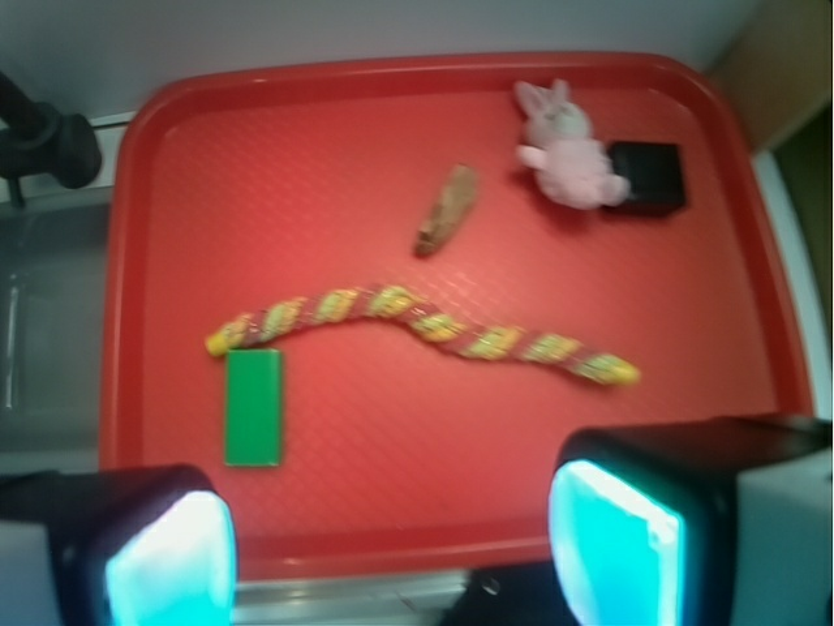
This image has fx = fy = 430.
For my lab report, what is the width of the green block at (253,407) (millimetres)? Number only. 30
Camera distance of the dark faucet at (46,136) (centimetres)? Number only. 24.7
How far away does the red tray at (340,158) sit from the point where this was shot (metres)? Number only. 0.265
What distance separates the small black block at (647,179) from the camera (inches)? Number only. 9.8
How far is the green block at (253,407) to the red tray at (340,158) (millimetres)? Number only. 157
